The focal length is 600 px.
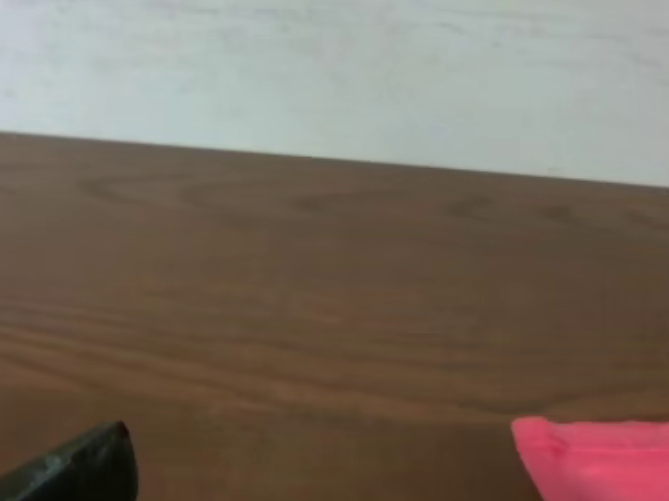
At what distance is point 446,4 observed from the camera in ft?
1.705

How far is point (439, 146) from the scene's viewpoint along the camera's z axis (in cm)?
58.8

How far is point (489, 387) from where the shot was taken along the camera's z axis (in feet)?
1.099

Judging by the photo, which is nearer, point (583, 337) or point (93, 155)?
point (583, 337)

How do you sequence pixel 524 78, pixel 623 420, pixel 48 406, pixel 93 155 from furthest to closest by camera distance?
pixel 93 155
pixel 524 78
pixel 48 406
pixel 623 420

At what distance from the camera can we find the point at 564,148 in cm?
56.2

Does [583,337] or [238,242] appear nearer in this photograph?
[583,337]

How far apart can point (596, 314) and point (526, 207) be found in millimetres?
160

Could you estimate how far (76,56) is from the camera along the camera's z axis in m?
0.622

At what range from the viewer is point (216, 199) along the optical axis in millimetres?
544

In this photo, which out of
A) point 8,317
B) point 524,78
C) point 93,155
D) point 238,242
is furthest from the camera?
point 93,155

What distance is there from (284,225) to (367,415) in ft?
0.720

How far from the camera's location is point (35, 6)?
0.605 m

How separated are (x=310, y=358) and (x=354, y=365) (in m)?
0.027

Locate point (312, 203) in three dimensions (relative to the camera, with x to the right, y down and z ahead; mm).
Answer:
(-17, -41, 536)

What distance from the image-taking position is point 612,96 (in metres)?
0.527

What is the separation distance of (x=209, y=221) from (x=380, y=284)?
0.165m

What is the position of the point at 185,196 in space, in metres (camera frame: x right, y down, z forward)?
(-0.128, -0.048, 0.552)

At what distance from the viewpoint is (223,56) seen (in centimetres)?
58.9

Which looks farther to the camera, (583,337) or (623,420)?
(583,337)

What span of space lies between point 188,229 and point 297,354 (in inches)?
7.08

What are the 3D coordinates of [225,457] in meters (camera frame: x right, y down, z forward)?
(-0.052, 0.101, 0.302)

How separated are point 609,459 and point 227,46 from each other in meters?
0.484
